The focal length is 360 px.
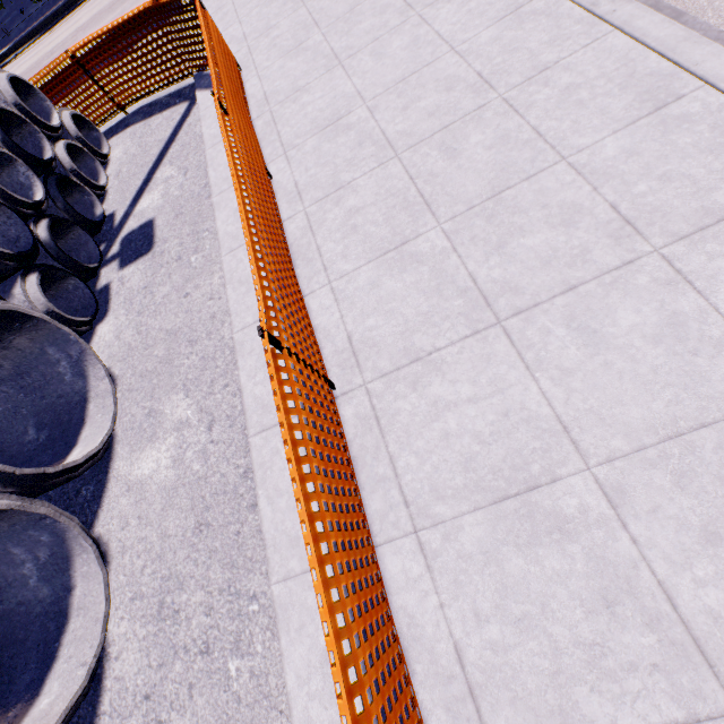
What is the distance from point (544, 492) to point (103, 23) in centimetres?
1880

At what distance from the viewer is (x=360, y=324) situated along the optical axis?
349 cm

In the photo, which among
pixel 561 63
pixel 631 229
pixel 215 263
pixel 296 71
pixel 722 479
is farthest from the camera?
pixel 296 71

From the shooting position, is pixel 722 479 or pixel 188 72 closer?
pixel 722 479

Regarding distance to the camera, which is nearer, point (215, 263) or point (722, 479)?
point (722, 479)

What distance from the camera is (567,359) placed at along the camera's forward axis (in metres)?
2.70

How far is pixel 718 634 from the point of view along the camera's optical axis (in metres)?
1.91

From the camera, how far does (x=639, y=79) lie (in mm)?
3406

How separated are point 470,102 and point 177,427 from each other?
493cm

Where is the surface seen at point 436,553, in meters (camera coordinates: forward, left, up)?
(2.53, -0.52, -1.34)

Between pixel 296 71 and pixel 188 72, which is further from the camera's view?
pixel 188 72

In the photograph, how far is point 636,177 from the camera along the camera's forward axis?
3.05 meters

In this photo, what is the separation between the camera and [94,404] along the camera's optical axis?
15.0 ft

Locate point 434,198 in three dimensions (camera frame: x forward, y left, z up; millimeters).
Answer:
(3754, -757, 1695)

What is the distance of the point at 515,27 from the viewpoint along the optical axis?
14.1 feet

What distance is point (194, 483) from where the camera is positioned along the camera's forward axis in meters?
3.66

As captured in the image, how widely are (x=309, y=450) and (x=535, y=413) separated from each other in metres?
1.65

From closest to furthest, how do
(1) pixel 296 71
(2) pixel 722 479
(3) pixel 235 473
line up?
(2) pixel 722 479 < (3) pixel 235 473 < (1) pixel 296 71

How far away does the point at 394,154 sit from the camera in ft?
13.9

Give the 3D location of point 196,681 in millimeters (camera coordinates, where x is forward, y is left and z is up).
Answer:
(2920, 1337, -2578)

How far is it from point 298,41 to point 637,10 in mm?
4988

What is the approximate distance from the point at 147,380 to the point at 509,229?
4425mm

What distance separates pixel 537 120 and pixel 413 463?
11.8 ft
